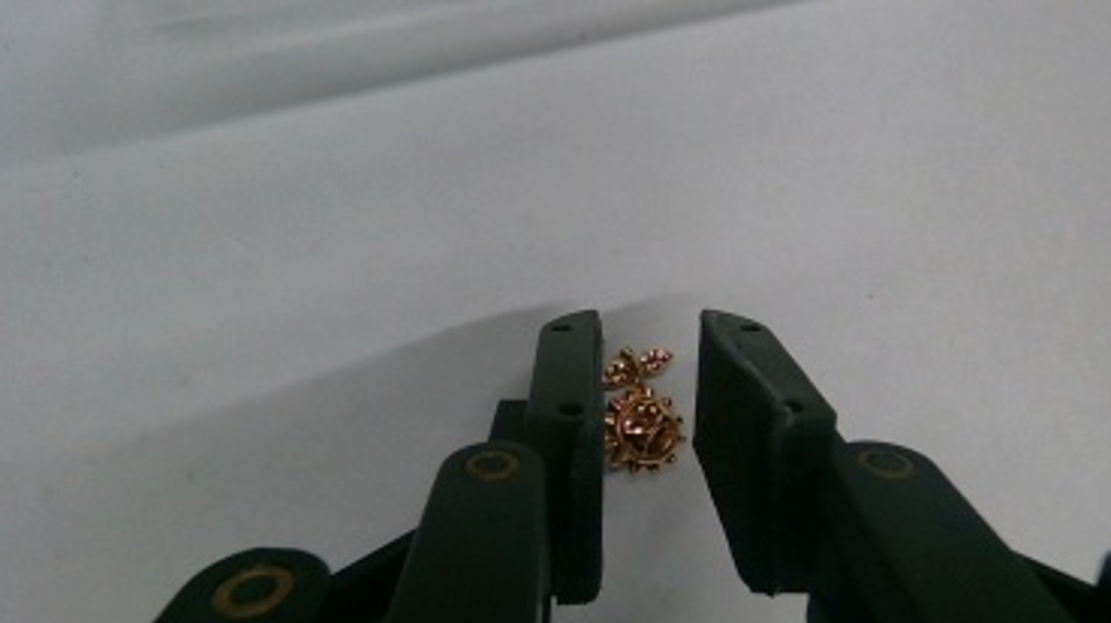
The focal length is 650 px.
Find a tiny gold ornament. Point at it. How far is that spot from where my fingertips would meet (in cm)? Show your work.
Where the fingertips would meet: pixel (664, 398), depth ≈ 11.2 cm
Tiny gold ornament: pixel (642, 422), depth ≈ 11.3 cm
Forward = object depth − fingertip depth = 11.3 − 11.2 = 0.1 cm
Right of the fingertips ≈ -0.4 cm
Down from the fingertips ≈ 0.4 cm
Straight-line distance = √(forward² + right² + down²) = √(0.1² + (-0.4)² + 0.4²) = 0.6 cm
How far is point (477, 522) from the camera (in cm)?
6.3
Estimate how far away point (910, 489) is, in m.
0.07
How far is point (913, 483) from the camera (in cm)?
6.8
